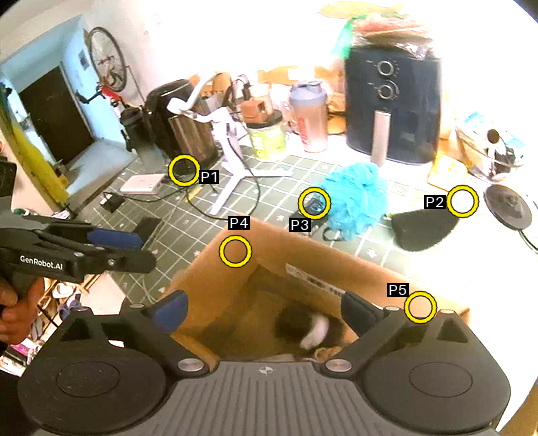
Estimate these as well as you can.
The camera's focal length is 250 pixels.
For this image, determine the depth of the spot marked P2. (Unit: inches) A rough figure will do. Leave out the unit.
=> 17
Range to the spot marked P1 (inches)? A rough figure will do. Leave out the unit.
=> 27
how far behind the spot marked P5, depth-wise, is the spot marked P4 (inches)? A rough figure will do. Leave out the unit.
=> 4
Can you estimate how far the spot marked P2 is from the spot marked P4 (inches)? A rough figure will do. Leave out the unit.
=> 20
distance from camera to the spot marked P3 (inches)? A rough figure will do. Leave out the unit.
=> 19
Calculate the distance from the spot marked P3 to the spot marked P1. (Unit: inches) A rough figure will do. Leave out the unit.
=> 16
